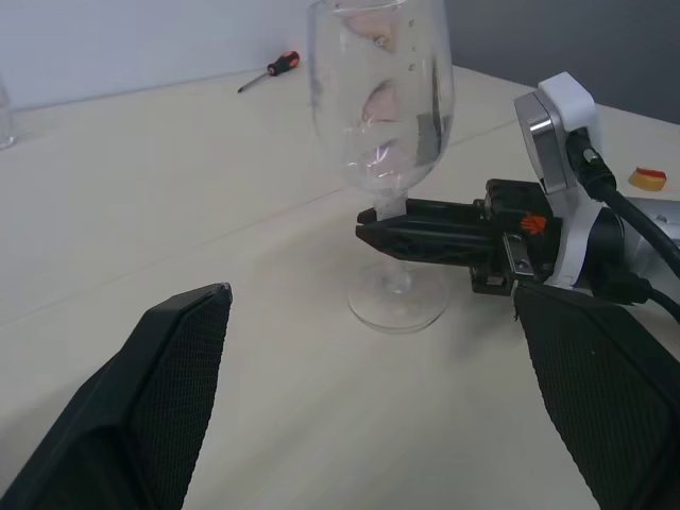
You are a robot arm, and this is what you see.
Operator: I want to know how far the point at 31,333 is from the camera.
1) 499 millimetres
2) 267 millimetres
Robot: 2
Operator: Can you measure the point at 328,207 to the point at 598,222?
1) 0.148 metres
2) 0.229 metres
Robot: 2
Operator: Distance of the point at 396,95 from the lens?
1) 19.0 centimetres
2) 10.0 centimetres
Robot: 1
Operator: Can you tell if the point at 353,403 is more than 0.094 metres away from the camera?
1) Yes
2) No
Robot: 1
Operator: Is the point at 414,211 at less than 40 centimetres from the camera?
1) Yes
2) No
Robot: 1
